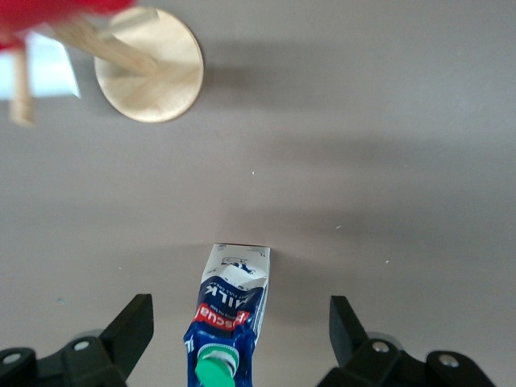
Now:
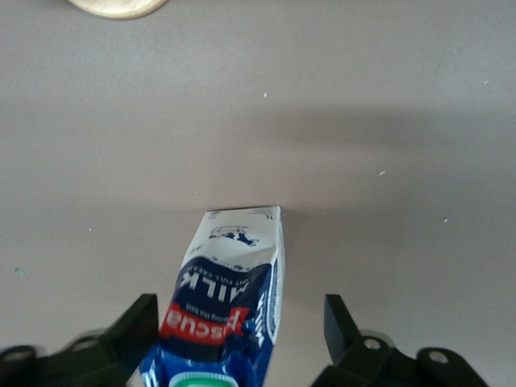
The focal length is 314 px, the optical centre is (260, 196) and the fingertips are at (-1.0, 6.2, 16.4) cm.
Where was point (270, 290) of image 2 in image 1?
[259, 306]
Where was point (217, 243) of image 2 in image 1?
[227, 269]
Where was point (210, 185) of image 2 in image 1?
[216, 231]
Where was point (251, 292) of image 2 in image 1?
[250, 303]
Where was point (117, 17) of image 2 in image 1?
[151, 122]
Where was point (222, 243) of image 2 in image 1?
[230, 269]
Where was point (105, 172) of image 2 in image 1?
[134, 225]
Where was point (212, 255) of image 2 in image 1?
[224, 276]
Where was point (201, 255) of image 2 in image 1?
[217, 275]
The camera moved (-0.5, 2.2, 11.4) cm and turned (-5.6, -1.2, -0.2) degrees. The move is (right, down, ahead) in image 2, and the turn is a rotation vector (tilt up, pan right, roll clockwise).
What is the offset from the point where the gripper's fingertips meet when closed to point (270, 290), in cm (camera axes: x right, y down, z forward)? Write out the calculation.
In image 1: (259, 306)
Lens distortion: small, but there's too little parallax to triangulate reliably
Depth by eye ≈ 18.4 cm
Right of the camera = (x − centre x) × depth ÷ focal length = (270 − 260) × 18.4 ÷ 314 = 0.6 cm
Down from the camera = (y − centre y) × depth ÷ focal length = (290 − 196) × 18.4 ÷ 314 = 5.5 cm
Offset = (right, down, depth) − fingertips = (0.6, 5.5, 18.4) − (-1.0, 6.2, 16.4) = (1.6, -0.7, 2.0) cm
Is that point where the fingertips would close? no
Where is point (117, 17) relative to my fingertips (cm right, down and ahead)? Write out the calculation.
In image 1: (151, 122)
Lens distortion: small
Corrected for the turn = (151, 122) rotated by (5.6, 1.2, 0.2) degrees = (156, 89)
Shift in y = 89 − 17 = 72 px
Pixels from centre = 89 − 196 = -107 px
Depth = (focal length × move down − pixels from centre × move ahead) ÷ shift = (314 × 2.2 − (-107) × 11.4) ÷ 72 = (690.8 − (-1219.8)) ÷ 72 = 1910.6 ÷ 72 = 26.5 cm
Right of the camera ≈ -12.3 cm
Down from the camera ≈ -15.4 cm
Offset = (right, down, depth) − fingertips = (-12.3, -15.4, 26.5) − (-1.0, 6.2, 16.4) = (-11.3, -21.6, 10.1) cm
Is that point where the fingertips would close? no
